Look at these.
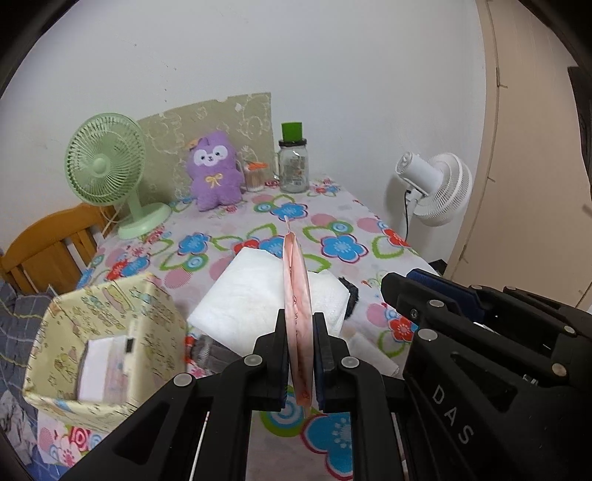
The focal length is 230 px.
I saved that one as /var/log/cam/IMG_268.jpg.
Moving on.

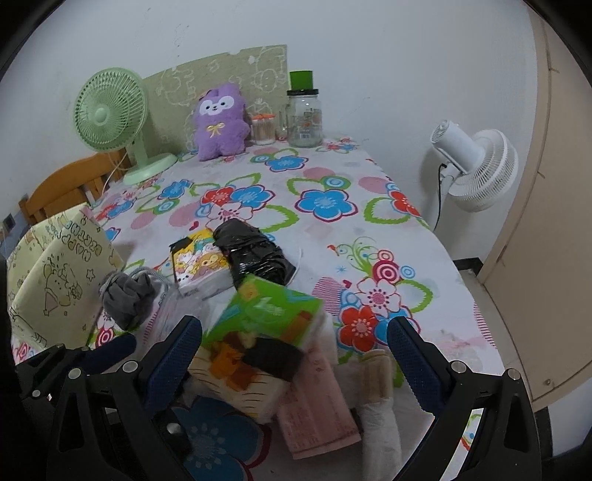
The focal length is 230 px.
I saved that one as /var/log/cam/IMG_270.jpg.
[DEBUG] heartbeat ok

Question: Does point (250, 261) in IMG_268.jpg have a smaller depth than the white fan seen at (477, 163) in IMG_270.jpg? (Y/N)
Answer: Y

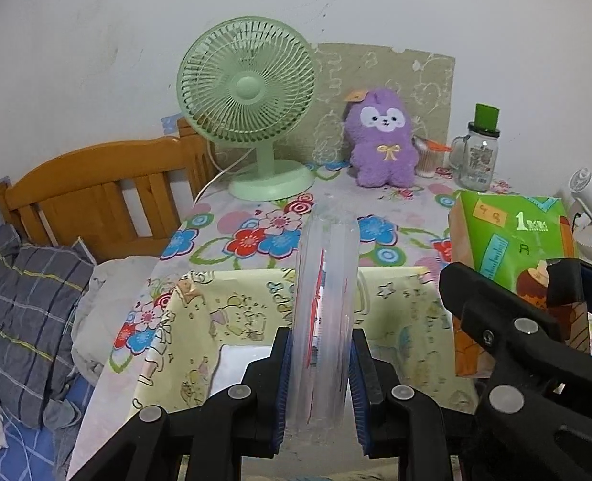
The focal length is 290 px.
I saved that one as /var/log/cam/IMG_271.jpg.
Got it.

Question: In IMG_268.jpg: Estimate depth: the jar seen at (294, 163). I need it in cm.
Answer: about 54.1 cm

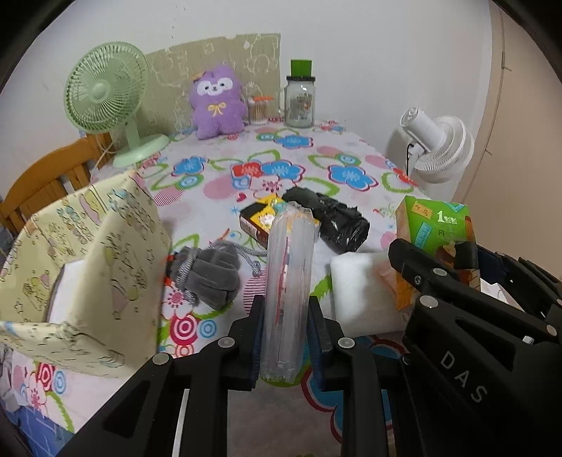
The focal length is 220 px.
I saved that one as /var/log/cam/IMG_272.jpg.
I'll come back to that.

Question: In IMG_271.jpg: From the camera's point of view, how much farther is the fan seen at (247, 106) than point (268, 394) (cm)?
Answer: about 31.9 cm

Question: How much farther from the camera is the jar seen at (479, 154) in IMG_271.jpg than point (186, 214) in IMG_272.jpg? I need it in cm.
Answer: 23.9 cm

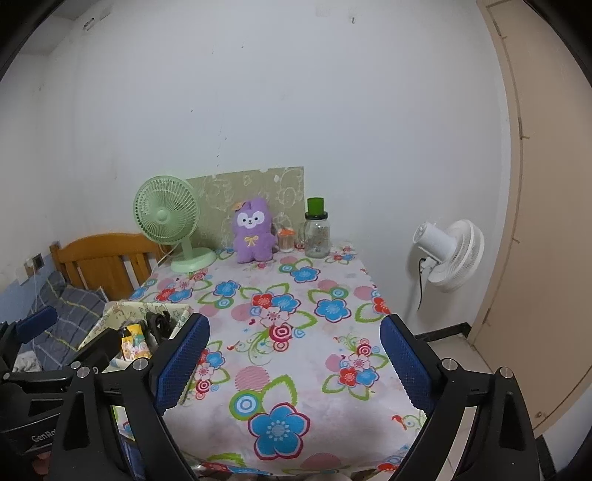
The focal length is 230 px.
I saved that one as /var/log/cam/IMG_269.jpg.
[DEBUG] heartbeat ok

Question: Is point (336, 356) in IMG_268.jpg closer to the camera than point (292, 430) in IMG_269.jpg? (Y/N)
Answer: Y

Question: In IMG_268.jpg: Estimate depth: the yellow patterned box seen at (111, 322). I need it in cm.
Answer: about 21.5 cm

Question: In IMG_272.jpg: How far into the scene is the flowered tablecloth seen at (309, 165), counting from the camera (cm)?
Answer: about 34.2 cm

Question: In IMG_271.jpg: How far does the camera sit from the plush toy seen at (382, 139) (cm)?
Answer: about 52.4 cm

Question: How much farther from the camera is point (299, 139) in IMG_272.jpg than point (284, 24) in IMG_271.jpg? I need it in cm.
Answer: 8.5 cm

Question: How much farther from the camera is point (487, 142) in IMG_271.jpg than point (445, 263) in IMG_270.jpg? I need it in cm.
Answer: 27.8 cm

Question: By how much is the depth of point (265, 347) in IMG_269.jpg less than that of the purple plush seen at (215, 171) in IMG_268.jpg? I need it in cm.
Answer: 11.2 cm

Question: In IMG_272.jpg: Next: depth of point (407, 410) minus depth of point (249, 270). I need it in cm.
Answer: about -15.8 cm

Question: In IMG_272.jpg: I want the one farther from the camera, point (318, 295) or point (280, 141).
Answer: point (280, 141)

